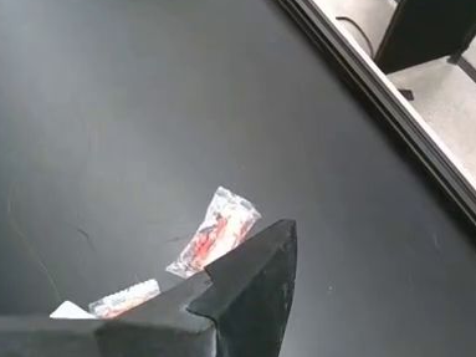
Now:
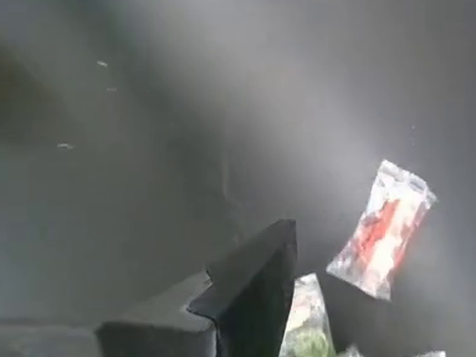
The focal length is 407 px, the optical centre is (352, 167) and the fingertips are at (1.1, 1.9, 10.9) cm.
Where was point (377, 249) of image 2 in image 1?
[211, 252]
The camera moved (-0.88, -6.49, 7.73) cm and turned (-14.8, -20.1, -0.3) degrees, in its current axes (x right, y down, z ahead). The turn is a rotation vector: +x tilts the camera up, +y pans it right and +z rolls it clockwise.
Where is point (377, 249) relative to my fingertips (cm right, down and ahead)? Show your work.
Same point in image 1: (211, 252)
Lens distortion: small
Without the rotation = (211, 252) rotated by (14.8, 20.1, 0.3) degrees = (361, 143)
Disparity in y = 143 - 249 = -106 px
Pixels from centre = 143 - 167 = -24 px
Depth = (focal length * move down - pixels from centre * move ahead) / disparity = (407 * (-6.49) - (-24) * 7.73) / (-106) = (-2641.43 - (-185.52)) / (-106) = -2455.91 / (-106) = 23.2 cm
Right of the camera = (x - centre x) * depth / focal length = (377 - 352) * 23.2 / 407 = 1.4 cm
Down from the camera = (y - centre y) * depth / focal length = (249 - 167) * 23.2 / 407 = 4.7 cm
From the fingertips = (right, down, depth) - fingertips = (1.4, 4.7, 23.2) - (1.1, 1.9, 10.9) = (0.3, 2.8, 12.3) cm
Would closing now pinch that exact spot? no
